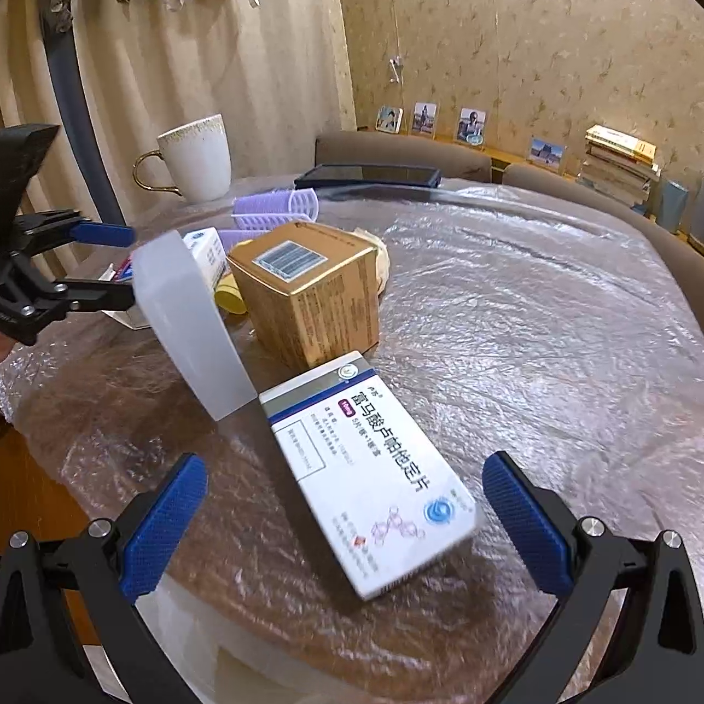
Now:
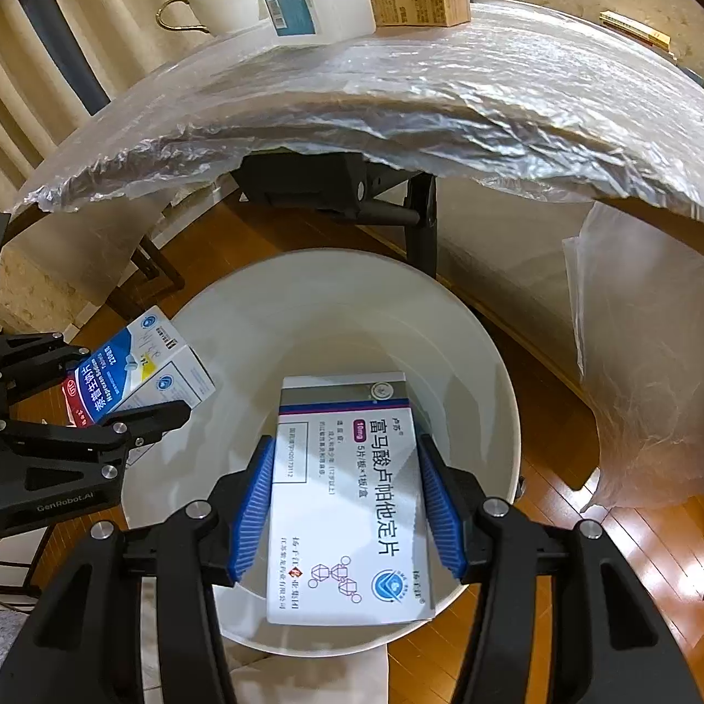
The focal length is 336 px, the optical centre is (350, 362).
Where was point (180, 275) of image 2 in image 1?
hidden
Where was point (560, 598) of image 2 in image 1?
on the gripper
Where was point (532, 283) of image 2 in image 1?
hidden
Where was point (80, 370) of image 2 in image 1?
moved
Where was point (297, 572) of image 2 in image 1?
moved
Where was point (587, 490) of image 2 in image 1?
hidden
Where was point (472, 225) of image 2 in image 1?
hidden
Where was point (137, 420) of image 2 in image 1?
moved
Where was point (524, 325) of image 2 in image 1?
hidden
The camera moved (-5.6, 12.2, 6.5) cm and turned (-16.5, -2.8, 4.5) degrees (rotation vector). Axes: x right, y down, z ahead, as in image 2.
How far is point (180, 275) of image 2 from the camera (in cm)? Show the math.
In image 1: hidden, so can't triangulate
Estimated depth ≈ 124.0 cm
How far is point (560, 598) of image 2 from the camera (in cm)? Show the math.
In image 1: it moves with the camera, so can't triangulate
Estimated depth ≈ 5.2 cm
